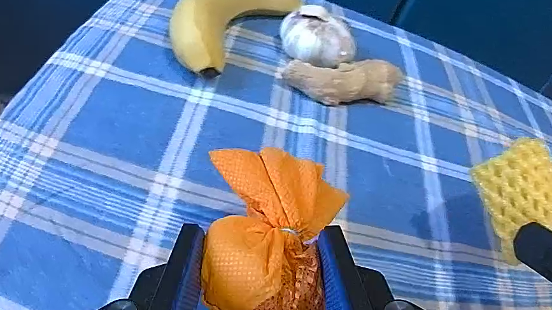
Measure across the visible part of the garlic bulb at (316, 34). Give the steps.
Physical size: about 5.7 cm
Opposite edges: (280, 23), (356, 47)
Size in the image = sqrt((356 - 280)^2 + (47 - 23)^2) = 80 px
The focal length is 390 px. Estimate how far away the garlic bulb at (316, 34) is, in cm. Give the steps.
Depth = focal length * physical size / size in the image = 390 * 5.7 / 80 = 27.8 cm
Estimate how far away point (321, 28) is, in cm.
26.6
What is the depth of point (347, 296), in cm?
8.5
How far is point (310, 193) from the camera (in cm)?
13.9
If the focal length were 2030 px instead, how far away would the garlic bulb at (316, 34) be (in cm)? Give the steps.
Depth = focal length * physical size / size in the image = 2030 * 5.7 / 80 = 144.6 cm
